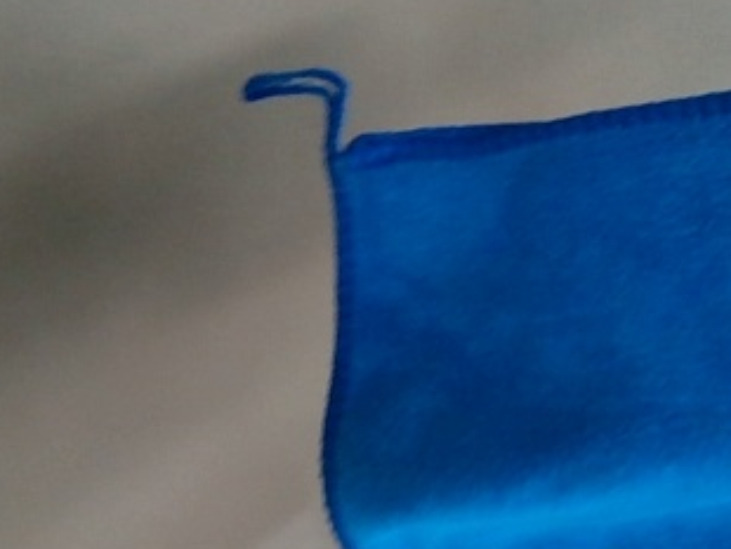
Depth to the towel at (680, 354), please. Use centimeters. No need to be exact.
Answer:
I'd estimate 28 cm.
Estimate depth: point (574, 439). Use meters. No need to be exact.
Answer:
The depth is 0.28 m.
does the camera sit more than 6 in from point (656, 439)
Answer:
Yep
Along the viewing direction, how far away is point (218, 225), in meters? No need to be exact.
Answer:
Looks like 0.59 m.
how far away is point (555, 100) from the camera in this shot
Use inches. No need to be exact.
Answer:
33 in from the camera.
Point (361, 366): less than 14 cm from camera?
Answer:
Nope
